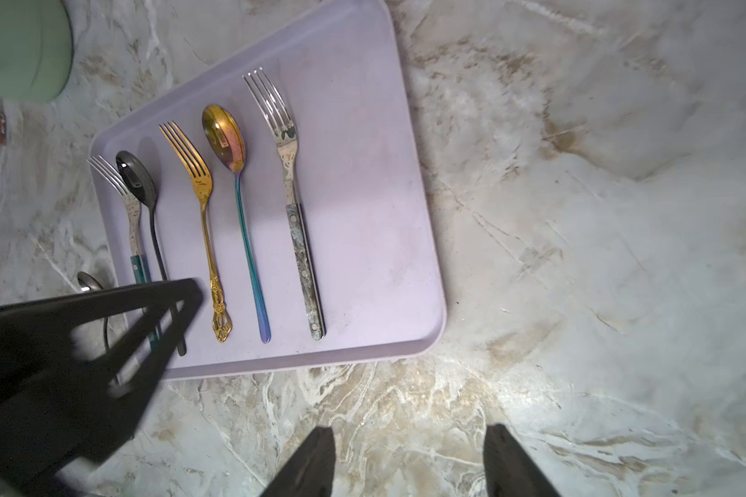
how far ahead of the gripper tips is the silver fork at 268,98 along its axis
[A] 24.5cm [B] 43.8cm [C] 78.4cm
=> [A]
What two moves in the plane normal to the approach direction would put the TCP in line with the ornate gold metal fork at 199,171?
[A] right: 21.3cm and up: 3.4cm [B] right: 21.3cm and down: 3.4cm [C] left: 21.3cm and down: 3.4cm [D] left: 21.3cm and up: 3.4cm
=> [D]
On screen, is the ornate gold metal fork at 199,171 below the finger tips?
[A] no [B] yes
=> [A]
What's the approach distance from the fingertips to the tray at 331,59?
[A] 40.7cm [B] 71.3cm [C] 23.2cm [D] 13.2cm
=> [C]
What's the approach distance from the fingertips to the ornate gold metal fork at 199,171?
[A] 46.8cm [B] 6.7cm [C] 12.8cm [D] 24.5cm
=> [D]
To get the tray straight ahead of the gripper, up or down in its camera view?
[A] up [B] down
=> [A]
